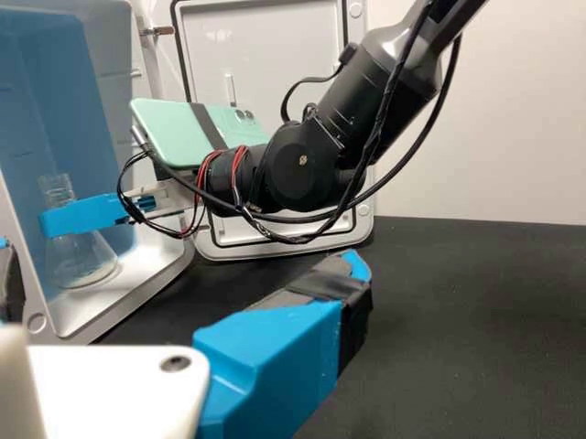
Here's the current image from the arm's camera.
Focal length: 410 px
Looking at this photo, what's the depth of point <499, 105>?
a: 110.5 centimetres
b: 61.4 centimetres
b
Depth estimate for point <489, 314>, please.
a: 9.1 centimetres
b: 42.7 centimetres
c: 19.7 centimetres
b
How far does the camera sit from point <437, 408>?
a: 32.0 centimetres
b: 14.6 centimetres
a
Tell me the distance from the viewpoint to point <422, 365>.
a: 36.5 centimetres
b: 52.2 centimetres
a
